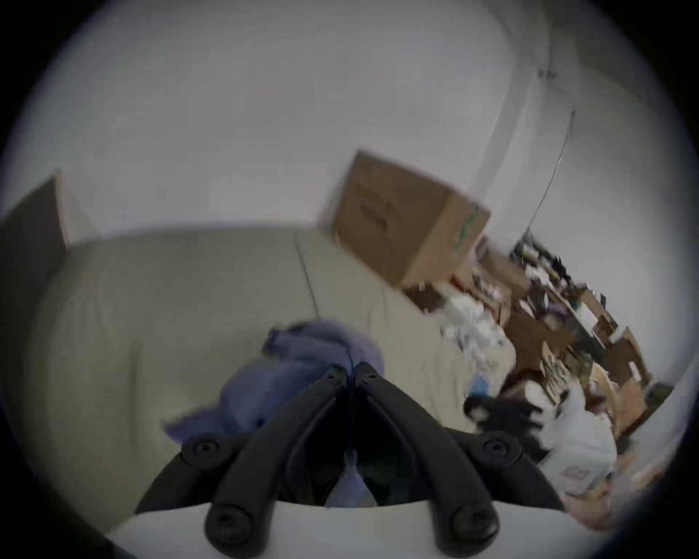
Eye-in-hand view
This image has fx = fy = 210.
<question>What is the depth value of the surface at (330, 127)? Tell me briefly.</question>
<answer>About 0.819m.</answer>
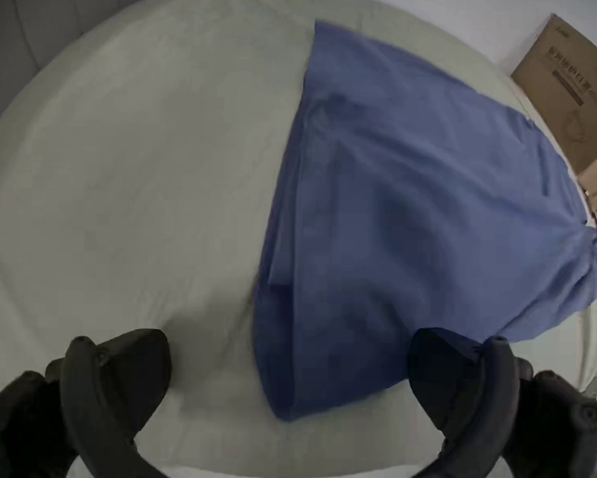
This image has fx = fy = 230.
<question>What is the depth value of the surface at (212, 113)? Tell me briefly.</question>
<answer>About 0.135m.</answer>
